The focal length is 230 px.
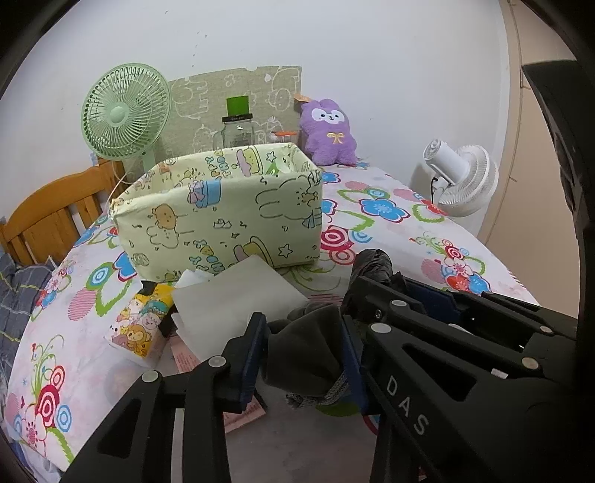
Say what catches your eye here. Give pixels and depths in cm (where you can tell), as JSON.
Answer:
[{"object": "dark grey sock", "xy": [309, 353], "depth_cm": 9.7}, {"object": "purple plush", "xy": [329, 132], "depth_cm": 50.0}, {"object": "cartoon tissue pack", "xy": [140, 323], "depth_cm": 14.2}, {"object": "wooden chair", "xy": [48, 219]}, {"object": "pale green cartoon-print fabric box", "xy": [223, 219], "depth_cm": 18.1}, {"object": "white cloth", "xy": [238, 301], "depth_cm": 15.1}]

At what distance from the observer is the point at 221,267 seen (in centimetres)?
21.0

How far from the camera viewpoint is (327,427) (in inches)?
4.49

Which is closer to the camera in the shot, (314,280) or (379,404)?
(379,404)

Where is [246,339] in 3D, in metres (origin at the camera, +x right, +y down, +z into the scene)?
(-0.023, 0.034, 0.092)

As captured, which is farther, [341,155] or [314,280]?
[341,155]

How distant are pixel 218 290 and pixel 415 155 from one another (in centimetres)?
85.7

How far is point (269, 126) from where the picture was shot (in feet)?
1.876

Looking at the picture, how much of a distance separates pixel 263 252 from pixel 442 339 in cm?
17.2

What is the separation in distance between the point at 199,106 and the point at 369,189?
50.7cm

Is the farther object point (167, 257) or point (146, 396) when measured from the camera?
point (167, 257)

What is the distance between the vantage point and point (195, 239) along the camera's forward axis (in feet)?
0.608

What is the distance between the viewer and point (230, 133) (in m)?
0.439

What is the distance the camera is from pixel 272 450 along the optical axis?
0.102m

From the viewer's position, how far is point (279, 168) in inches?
11.85

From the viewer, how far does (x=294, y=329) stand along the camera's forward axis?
102mm

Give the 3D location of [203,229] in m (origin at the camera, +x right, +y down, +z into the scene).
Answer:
(-0.082, -0.026, 0.181)

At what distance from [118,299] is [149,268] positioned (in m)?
0.064
